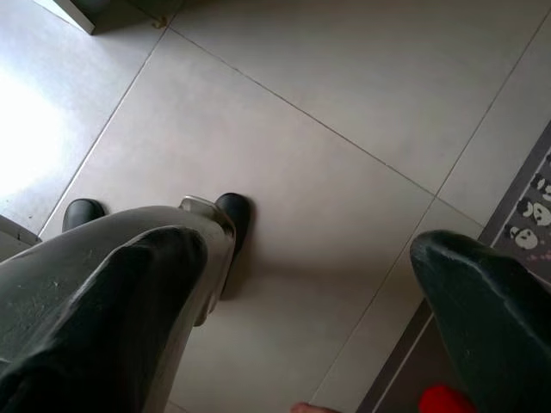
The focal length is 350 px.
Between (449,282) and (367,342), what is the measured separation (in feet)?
2.101

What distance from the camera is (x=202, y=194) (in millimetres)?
628

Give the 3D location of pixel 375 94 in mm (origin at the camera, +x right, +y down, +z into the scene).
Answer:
(184, -202, 639)

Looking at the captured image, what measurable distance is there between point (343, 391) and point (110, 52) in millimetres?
759

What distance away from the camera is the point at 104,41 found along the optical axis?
1.992 ft

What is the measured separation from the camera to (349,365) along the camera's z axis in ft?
2.176

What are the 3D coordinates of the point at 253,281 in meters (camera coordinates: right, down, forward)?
(-0.041, 0.143, 0.641)

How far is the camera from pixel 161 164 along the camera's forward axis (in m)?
0.624

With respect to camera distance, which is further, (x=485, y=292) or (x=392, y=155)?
(x=392, y=155)

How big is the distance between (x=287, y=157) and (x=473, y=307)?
0.567m

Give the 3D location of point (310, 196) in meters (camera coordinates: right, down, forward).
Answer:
(0.063, -0.013, 0.636)

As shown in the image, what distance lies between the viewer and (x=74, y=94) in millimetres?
611

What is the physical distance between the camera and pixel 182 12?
61.1 centimetres

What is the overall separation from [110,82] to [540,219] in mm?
847

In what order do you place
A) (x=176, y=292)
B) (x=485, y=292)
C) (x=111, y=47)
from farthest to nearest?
(x=111, y=47) → (x=176, y=292) → (x=485, y=292)

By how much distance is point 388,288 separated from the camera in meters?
0.653

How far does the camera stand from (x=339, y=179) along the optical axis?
637 mm

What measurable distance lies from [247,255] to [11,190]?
1.439ft

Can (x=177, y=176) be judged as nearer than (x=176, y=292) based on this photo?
No

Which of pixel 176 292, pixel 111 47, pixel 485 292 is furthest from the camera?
pixel 111 47

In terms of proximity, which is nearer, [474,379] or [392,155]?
[474,379]

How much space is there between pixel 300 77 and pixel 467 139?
0.338 metres

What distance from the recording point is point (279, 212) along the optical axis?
635mm
